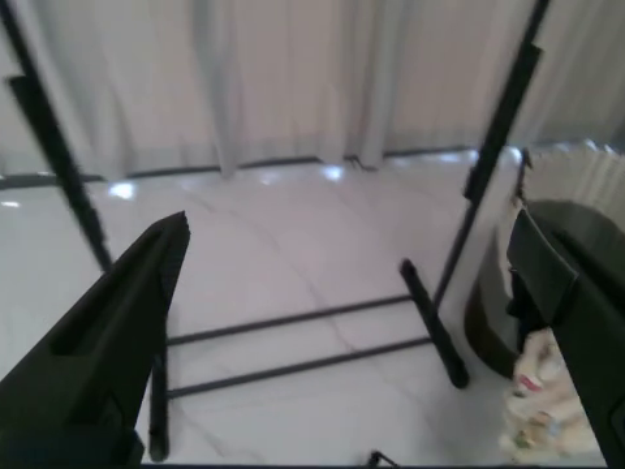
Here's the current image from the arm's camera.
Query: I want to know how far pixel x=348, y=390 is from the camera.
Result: Roughly 100.6 cm from the viewpoint.
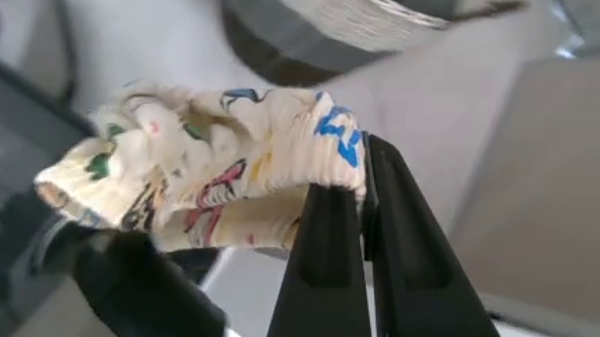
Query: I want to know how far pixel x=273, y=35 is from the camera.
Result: Roughly 74.5 cm from the viewpoint.
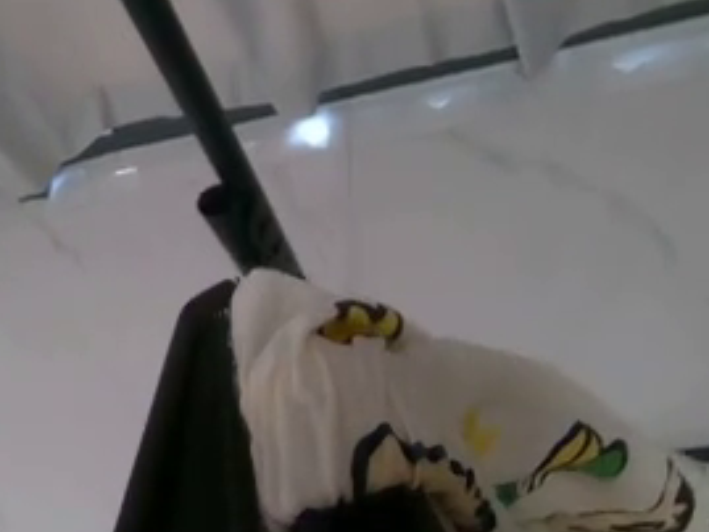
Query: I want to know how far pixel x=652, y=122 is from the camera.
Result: Roughly 139.1 cm from the viewpoint.
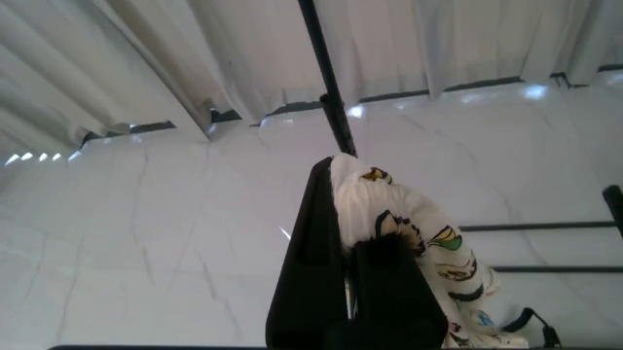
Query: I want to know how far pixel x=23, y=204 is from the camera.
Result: Roughly 202.3 cm from the viewpoint.
